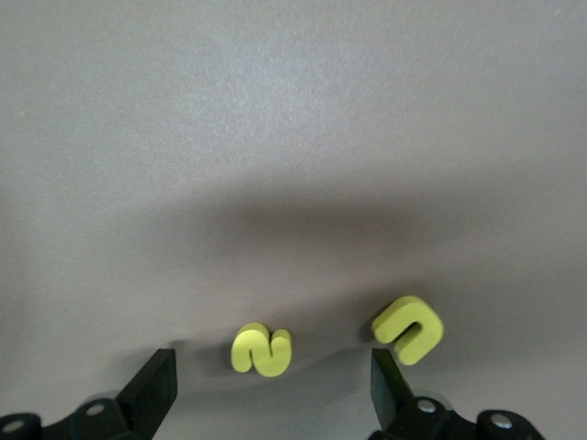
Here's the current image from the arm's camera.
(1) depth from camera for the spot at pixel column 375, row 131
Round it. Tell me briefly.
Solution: Roughly 14 cm from the viewpoint.
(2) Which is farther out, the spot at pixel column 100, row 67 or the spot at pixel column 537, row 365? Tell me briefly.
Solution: It's the spot at pixel column 537, row 365.
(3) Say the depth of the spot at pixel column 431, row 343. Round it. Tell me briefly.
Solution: Its depth is about 15 cm.
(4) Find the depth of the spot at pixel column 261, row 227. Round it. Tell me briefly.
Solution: The camera is 14 cm from the spot at pixel column 261, row 227.
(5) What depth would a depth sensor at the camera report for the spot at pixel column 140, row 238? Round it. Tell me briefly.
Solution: Its depth is about 14 cm.
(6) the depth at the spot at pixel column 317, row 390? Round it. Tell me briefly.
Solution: It's roughly 16 cm from the lens.
